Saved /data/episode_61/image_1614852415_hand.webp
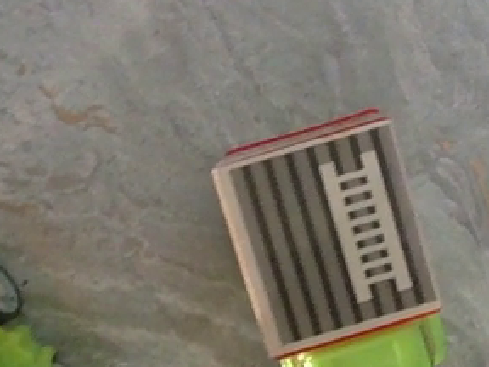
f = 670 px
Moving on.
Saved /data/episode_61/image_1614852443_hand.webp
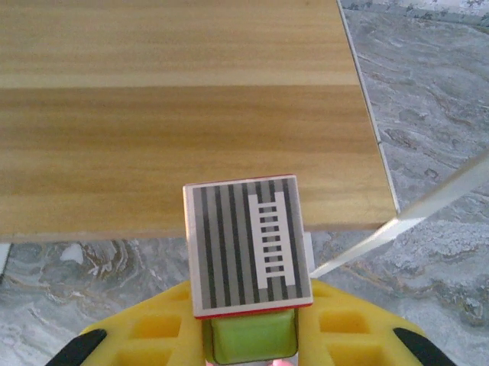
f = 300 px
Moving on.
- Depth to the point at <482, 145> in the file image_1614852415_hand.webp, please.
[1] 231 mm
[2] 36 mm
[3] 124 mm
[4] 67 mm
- 3
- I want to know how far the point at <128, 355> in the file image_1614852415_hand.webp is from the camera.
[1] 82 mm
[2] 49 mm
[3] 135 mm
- 3
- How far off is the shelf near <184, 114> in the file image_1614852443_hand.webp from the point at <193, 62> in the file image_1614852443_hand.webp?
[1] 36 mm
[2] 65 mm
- 1
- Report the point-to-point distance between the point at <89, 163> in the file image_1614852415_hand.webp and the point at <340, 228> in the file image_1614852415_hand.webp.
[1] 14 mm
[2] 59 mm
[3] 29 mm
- 2
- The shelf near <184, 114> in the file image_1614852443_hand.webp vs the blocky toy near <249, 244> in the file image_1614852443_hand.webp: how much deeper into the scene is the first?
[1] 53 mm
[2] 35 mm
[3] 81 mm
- 3
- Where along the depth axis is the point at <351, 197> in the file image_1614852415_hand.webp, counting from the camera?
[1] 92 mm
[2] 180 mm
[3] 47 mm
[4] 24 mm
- 1
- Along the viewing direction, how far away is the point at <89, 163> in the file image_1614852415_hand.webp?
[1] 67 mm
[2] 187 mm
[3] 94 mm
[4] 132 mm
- 4
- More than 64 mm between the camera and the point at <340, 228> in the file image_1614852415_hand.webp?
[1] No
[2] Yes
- 2
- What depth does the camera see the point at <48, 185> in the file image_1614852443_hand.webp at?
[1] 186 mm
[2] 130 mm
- 2
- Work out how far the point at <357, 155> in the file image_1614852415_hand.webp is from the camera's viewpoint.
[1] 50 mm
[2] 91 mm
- 2
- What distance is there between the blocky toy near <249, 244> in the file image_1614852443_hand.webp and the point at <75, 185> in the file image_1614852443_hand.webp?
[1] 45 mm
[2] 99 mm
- 2
